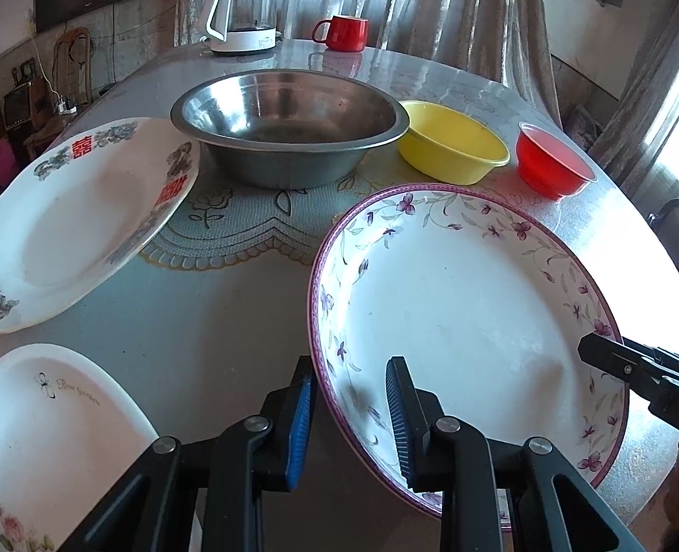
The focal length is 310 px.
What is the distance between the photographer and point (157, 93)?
1.038ft

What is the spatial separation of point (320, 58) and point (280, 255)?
1.665ft

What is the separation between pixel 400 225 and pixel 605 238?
30.5 centimetres

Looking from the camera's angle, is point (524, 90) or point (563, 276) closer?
point (563, 276)

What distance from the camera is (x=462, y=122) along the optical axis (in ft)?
0.91

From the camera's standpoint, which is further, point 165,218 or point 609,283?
point 609,283

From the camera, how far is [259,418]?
0.254ft

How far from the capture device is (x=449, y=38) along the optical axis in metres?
1.28

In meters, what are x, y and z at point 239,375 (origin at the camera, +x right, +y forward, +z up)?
(-0.045, 0.128, -0.044)

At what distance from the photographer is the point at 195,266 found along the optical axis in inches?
6.25

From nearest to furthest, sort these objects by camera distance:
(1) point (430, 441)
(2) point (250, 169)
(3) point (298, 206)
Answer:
(1) point (430, 441) → (2) point (250, 169) → (3) point (298, 206)

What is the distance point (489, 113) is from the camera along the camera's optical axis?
0.45 metres

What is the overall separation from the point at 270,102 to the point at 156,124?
98 millimetres

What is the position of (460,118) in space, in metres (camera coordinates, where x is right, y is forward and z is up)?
(0.125, 0.276, 0.166)

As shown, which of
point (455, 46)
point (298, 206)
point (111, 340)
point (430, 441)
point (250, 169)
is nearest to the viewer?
point (430, 441)

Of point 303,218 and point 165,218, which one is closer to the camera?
point 165,218

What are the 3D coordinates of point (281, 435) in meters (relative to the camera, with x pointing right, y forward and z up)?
(-0.015, 0.073, -0.042)

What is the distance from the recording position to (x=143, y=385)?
0.12 metres

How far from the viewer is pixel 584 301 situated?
168 mm

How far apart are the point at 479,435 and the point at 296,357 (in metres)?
0.09

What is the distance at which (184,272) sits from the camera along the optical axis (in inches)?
6.11

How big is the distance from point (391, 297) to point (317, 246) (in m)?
0.05

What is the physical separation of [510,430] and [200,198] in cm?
23.2
